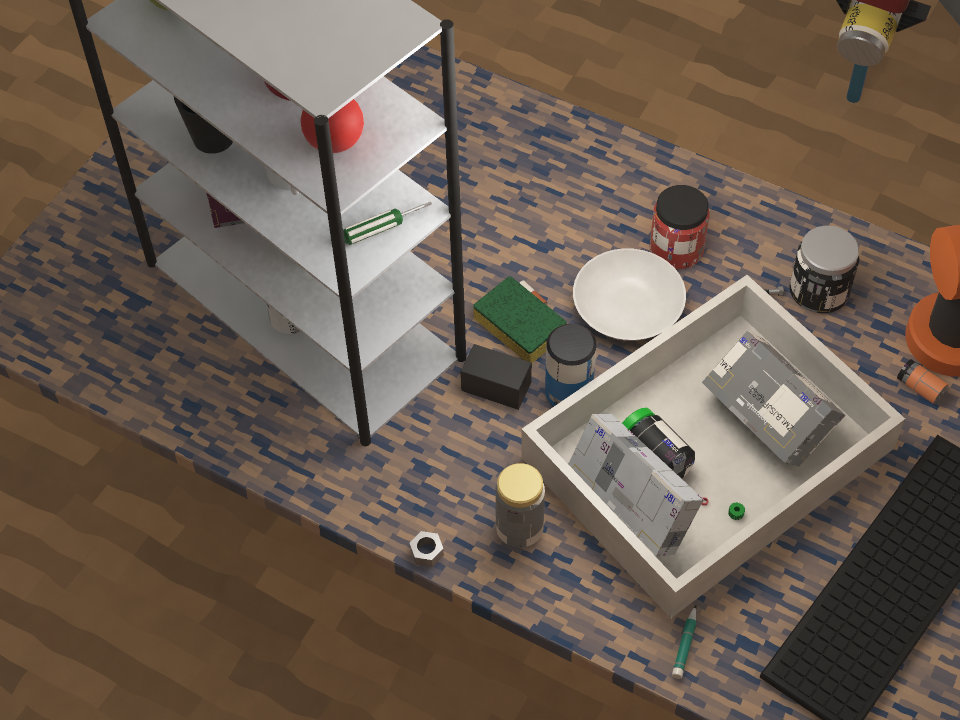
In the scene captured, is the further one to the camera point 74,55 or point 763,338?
point 74,55

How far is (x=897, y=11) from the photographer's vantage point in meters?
2.377

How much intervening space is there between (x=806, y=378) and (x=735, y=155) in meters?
1.171

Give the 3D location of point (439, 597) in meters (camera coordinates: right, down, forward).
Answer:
(-0.069, 0.404, 2.864)

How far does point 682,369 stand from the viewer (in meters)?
2.327

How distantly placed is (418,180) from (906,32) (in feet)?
4.974

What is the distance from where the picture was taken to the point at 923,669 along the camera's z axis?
207.9 centimetres

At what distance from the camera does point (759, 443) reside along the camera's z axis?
2259 mm

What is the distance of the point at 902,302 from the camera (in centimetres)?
238.8

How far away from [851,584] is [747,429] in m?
0.263

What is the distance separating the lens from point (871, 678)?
2.055 metres

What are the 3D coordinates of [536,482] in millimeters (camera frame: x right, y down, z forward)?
(70, 153, 2096)

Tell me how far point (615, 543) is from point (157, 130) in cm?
78.8

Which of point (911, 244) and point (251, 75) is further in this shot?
point (911, 244)

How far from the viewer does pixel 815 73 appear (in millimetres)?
3521

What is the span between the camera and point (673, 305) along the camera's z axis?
2.367 m
